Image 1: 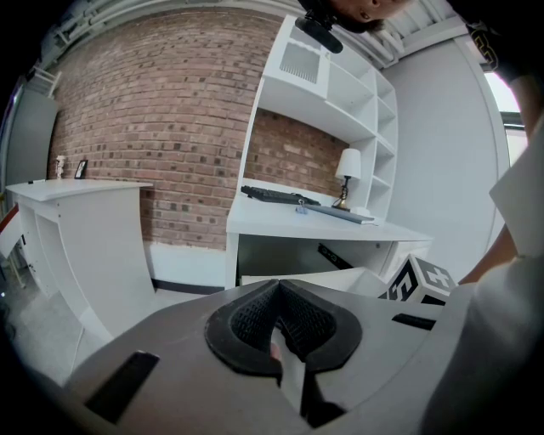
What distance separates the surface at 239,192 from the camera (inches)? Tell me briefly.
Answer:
The surface at 239,192 sits about 18.0 inches away.
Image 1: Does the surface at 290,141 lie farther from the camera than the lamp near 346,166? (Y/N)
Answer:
Y
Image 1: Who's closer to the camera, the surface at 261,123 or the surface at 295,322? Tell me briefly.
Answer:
It looks like the surface at 295,322 is nearer.
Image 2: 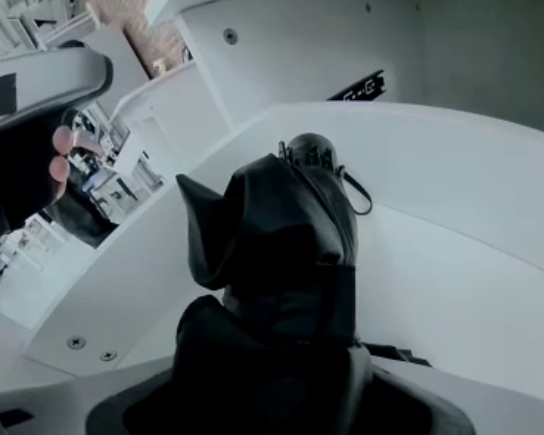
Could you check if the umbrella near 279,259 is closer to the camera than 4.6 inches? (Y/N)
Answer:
Y
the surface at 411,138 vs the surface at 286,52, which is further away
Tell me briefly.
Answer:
That's the surface at 286,52.
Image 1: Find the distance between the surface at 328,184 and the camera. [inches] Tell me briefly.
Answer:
About 36.0 inches.
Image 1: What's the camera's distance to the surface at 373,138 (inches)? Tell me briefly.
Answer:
The depth is 23.9 inches.
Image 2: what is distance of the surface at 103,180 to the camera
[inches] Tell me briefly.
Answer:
Maybe 64.3 inches.
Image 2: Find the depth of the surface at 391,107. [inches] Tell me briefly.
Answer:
I'd estimate 4.6 inches.
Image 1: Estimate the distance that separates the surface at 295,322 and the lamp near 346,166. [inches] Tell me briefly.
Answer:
Best guess: 31.0 inches.
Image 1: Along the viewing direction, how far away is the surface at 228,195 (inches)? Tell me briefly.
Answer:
Looks like 29.3 inches.
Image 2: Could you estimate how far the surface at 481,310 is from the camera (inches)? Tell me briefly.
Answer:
Estimated at 3.5 inches.
